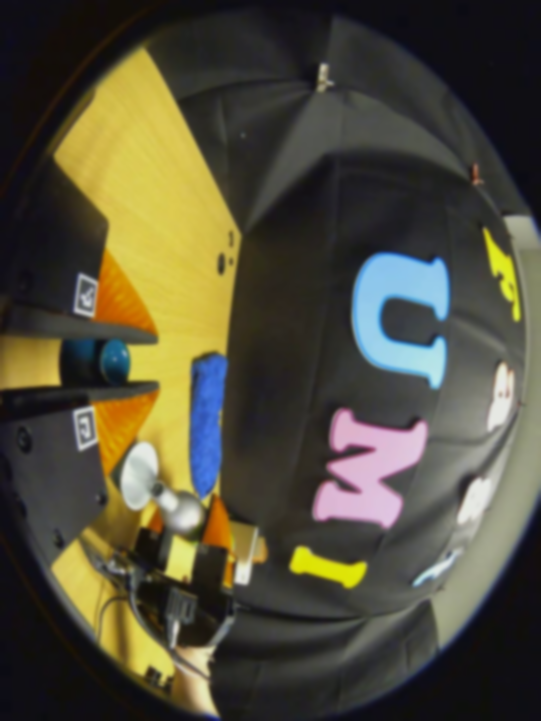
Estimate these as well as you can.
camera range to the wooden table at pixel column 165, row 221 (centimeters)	25.6
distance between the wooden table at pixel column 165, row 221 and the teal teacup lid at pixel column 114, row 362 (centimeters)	25.9
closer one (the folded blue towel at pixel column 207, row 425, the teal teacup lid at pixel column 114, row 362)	teal teacup lid
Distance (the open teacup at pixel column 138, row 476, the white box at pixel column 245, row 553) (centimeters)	55.2
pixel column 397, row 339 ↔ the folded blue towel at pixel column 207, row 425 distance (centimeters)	53.6
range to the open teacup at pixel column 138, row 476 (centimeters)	20.6
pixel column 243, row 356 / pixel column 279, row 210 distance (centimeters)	41.4
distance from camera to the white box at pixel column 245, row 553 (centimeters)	53.5
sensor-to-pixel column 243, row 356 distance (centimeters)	63.3
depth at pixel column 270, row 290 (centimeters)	60.1
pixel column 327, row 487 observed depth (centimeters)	57.8
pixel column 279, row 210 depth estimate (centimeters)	55.8
